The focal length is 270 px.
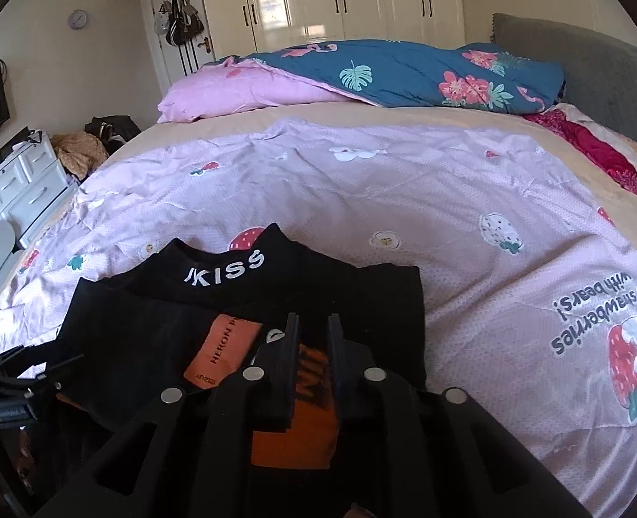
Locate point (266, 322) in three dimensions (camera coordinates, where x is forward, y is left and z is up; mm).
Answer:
(203, 41, -50)

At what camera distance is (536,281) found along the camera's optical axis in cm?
20.1

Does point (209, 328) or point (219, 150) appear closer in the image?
point (209, 328)

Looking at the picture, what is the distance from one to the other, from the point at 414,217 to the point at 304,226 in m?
0.13

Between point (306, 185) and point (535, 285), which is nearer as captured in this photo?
point (535, 285)

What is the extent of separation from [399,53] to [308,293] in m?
0.88

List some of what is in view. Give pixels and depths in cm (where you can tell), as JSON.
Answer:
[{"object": "grey headboard", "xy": [576, 58]}, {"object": "pink pillow", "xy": [246, 93], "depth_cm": 86.4}, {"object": "pink strawberry-print bedspread", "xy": [445, 214], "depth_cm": 29.7}, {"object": "blue floral quilt", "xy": [424, 75], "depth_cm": 65.8}]

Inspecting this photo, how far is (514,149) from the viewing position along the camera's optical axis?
0.42 metres

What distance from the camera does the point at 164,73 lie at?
223.5 centimetres

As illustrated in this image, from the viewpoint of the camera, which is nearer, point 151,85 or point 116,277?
point 116,277

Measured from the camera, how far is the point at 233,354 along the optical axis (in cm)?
18.6

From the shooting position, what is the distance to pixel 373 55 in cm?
68.7

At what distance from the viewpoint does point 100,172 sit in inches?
20.01

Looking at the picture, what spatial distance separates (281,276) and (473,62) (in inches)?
39.88

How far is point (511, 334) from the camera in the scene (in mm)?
178

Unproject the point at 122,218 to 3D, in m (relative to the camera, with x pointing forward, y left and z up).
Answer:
(0.381, 0.354, 0.072)

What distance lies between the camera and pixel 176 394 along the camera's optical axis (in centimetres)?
6.2

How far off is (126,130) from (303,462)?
96.75 inches
